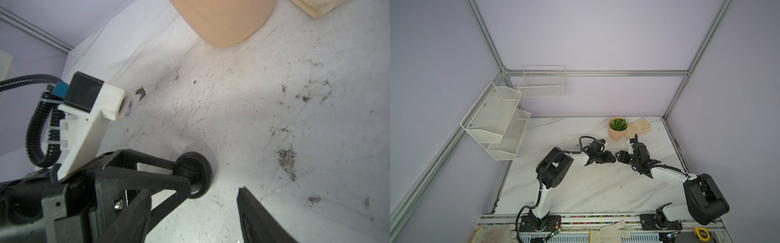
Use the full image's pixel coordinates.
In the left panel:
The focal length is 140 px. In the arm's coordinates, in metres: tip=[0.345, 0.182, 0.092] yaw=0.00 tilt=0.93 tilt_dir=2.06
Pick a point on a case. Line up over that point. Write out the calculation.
Case: at (196, 168)
Going straight down, the gripper lands at: (226, 183)
Offset right in the picture ≈ -0.028 m
Offset up in the picture ≈ 0.015 m
Picture right, in the arm's axes = (cos(yaw), sin(yaw)) = (cos(0.00), sin(0.00)) = (1.000, 0.000)
Picture up, in the arm's axes = (-sin(yaw), cos(yaw)) = (0.000, 1.000)
Move = offset right × picture right + offset up × picture up = -0.028 × (1.000, 0.000) + 0.015 × (0.000, 1.000) = (-0.028, 0.015) m
New position = tip + move = (0.345, 0.182) + (-0.028, 0.015) = (0.317, 0.197) m
Distance to move = √((-0.028)² + 0.015²) = 0.032 m
Already lined up (within 0.02 m)? 0.032 ≥ 0.02, so no
